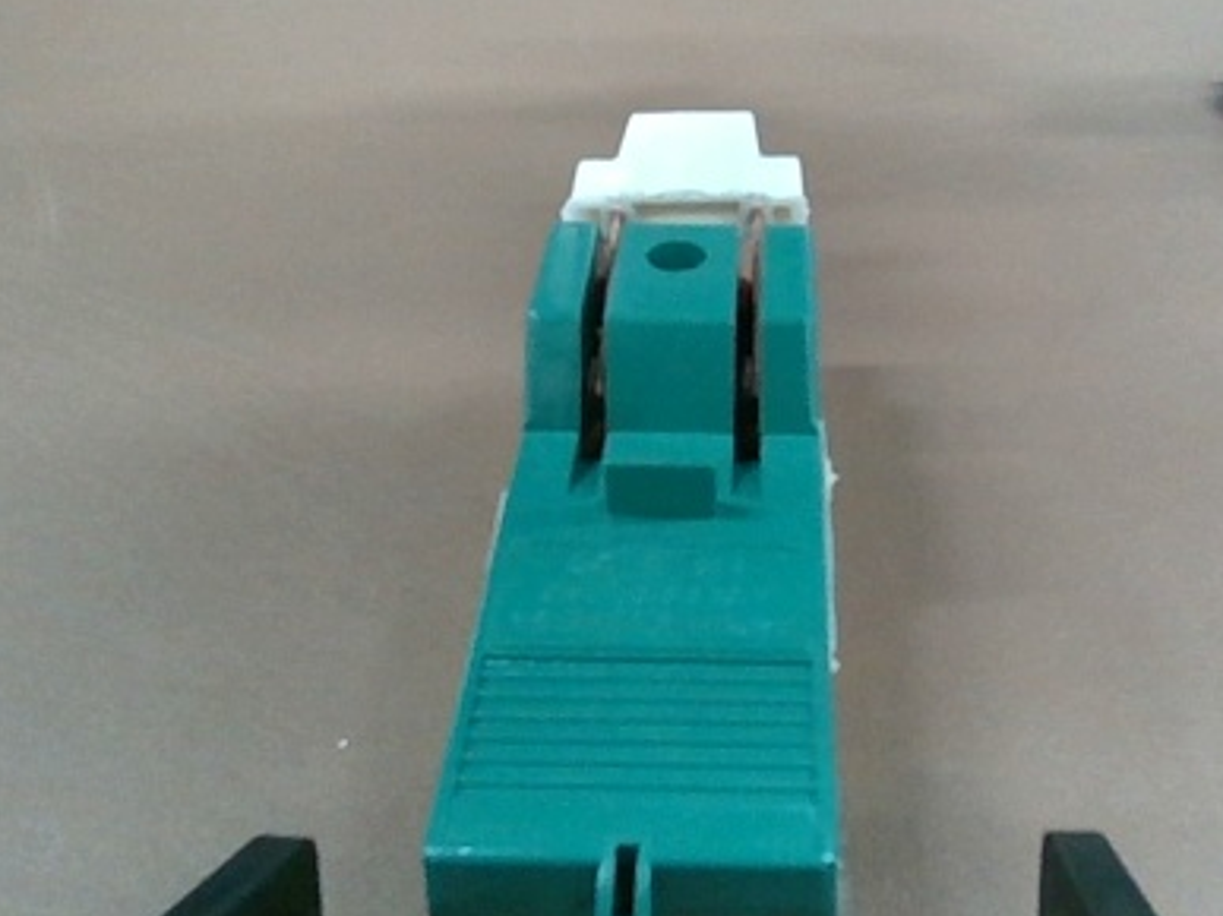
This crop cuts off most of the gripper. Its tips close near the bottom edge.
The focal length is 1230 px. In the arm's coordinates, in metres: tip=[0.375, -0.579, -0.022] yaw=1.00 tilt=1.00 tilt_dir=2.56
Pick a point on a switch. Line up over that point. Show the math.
Switch: pixel (655, 617)
Where the gripper would land: (678, 899)
Offset right in the picture ≈ -0.002 m
Offset up in the picture ≈ 0.011 m
Picture right, in the arm's axes = (cos(yaw), sin(yaw)) = (cos(1.00), sin(1.00)) = (0.540, 0.841)
Picture up, in the arm's axes = (-sin(yaw), cos(yaw)) = (-0.841, 0.540)
Move = offset right * picture right + offset up * picture up = -0.002 * (0.540, 0.841) + 0.011 * (-0.841, 0.540) = (-0.010, 0.004) m
Target = tip + move = (0.375, -0.579) + (-0.010, 0.004) = (0.365, -0.575) m
Length of the move = sqrt((-0.010)^2 + 0.004^2) = 0.011 m
Lined up already (within 0.02 m)? 0.011 < 0.02, so yes
